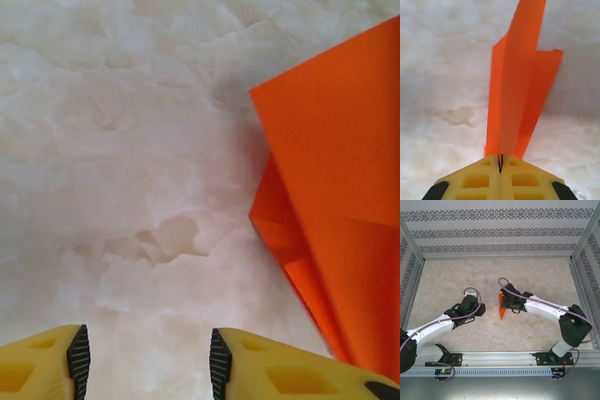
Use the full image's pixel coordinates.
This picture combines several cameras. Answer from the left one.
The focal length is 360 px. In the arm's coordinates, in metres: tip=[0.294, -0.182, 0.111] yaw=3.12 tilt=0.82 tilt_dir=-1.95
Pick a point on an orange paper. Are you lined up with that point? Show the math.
Orange paper: pixel (358, 202)
Going straight down, the gripper lands at: (81, 334)
Error right in the image ≈ 0.123 m
Error up in the image ≈ 0.065 m
Image right, in the arm's axes = (cos(yaw), sin(yaw)) = (cos(3.12), sin(3.12)) = (-1.000, 0.022)
Image up, in the arm's axes = (-sin(yaw), cos(yaw)) = (-0.022, -1.000)
Move = error right * image right + error up * image up = 0.123 * (-1.000, 0.022) + 0.065 * (-0.022, -1.000) = (-0.124, -0.062) m
Target = tip + move = (0.294, -0.182) + (-0.124, -0.062) = (0.170, -0.244) m
Distance to move = sqrt((-0.124)^2 + (-0.062)^2) = 0.139 m
Lined up (within 0.02 m)? 0.139 >= 0.02, so no
